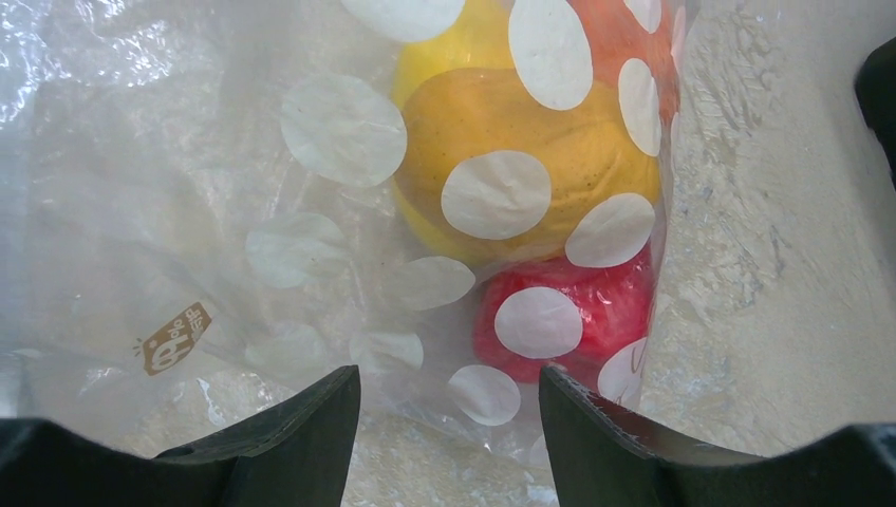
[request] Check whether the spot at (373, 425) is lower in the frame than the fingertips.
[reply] Yes.
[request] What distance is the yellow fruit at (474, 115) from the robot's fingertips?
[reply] Estimated at 79 millimetres.
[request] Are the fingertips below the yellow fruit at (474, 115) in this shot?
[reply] Yes.
